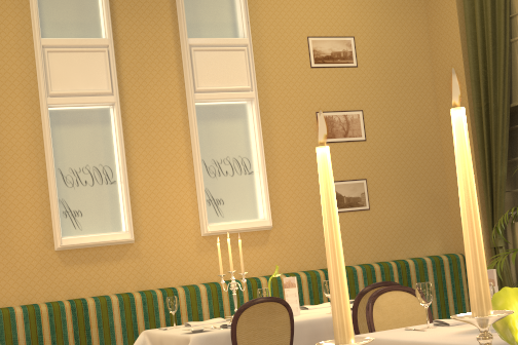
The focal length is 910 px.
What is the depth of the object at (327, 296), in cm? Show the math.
Opposite edges: (326, 279), (330, 313)
True size ≈ 23.8 cm
Size in the image = √((330 − 326)² + (313 − 279)²) = 34 px
Distance = focal length × true size ÷ size in the image = 910 × 23.8 ÷ 34 = 637.0 cm
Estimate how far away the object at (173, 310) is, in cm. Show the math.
Opposite edges: (172, 294), (173, 326)
True size ≈ 23.3 cm
Size in the image = √((173 − 172)² + (326 − 294)²) = 32 px
Distance = focal length × true size ÷ size in the image = 910 × 23.3 ÷ 32 = 662.6 cm
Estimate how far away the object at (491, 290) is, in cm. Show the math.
Opposite edges: (488, 269), (491, 325)
True size ≈ 26.0 cm
Size in the image = √((491 − 488)² + (325 − 269)²) = 56 px
Distance = focal length × true size ÷ size in the image = 910 × 26.0 ÷ 56 = 422.5 cm
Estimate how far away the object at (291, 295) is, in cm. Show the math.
Opposite edges: (289, 276), (294, 319)
True size ≈ 31.5 cm
Size in the image = √((294 − 289)² + (319 − 276)²) = 43 px
Distance = focal length × true size ÷ size in the image = 910 × 31.5 ÷ 43 = 666.6 cm
